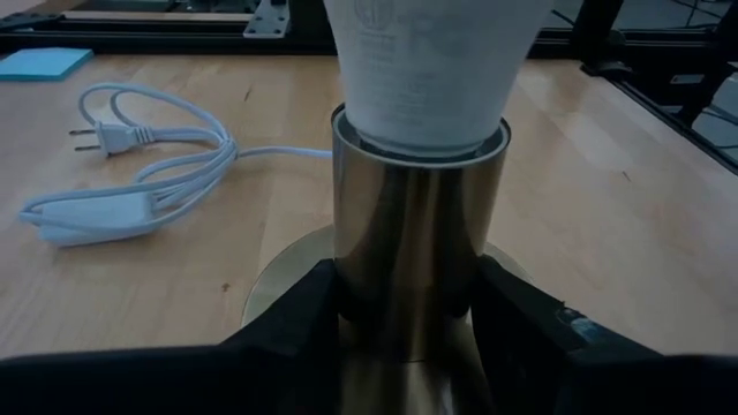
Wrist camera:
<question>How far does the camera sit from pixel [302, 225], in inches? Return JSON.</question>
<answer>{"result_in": 9.5}</answer>
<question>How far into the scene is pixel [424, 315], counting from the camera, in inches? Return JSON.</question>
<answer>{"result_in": 3.5}</answer>
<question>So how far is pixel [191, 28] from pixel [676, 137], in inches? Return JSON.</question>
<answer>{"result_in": 21.7}</answer>
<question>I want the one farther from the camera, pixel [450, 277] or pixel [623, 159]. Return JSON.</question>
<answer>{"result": "pixel [623, 159]"}</answer>
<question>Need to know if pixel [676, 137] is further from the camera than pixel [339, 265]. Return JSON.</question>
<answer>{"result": true}</answer>
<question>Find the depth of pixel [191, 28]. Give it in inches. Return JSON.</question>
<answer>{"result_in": 18.2}</answer>
